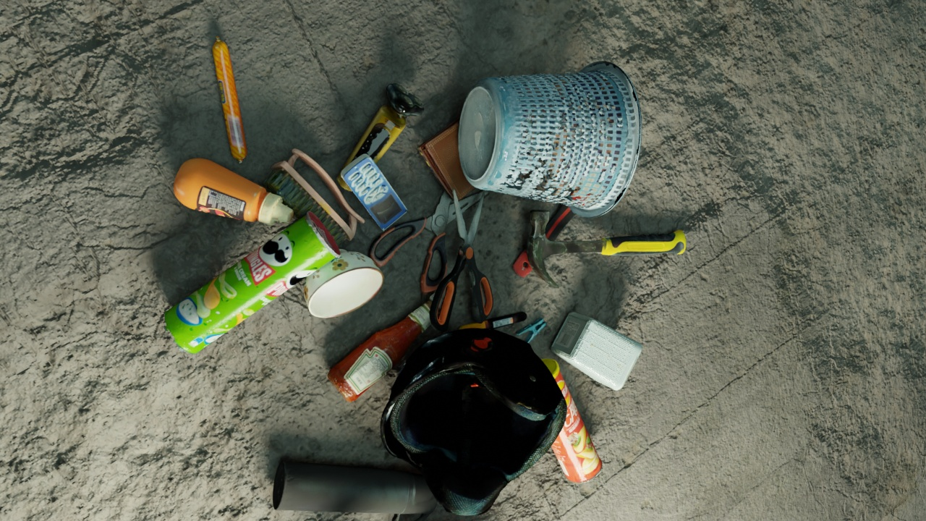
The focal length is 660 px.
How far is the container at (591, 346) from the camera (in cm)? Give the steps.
Edge pixels: (557, 332), (631, 370)
Actual size across the line of sight ≈ 14.0 cm
Apparent size = sqrt((631 - 557)^2 + (370 - 332)^2) = 83 px
Depth = focal length * actual size / apparent size = 660 * 14.0 / 83 = 111.3 cm
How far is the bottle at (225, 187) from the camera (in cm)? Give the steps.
Edge pixels: (180, 167), (290, 222)
Actual size across the line of sight ≈ 15.9 cm
Apparent size = sqrt((290 - 180)^2 + (222 - 167)^2) = 123 px
Depth = focal length * actual size / apparent size = 660 * 15.9 / 123 = 85.3 cm
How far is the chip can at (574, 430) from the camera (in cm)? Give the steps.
Edge pixels: (542, 358), (594, 476)
Actual size across the line of sight ≈ 21.8 cm
Apparent size = sqrt((594 - 542)^2 + (476 - 358)^2) = 129 px
Depth = focal length * actual size / apparent size = 660 * 21.8 / 129 = 111.5 cm
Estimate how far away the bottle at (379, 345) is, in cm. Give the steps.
Edge pixels: (332, 383), (430, 302)
Actual size across the line of sight ≈ 19.0 cm
Apparent size = sqrt((430 - 332)^2 + (383 - 302)^2) = 127 px
Depth = focal length * actual size / apparent size = 660 * 19.0 / 127 = 98.7 cm
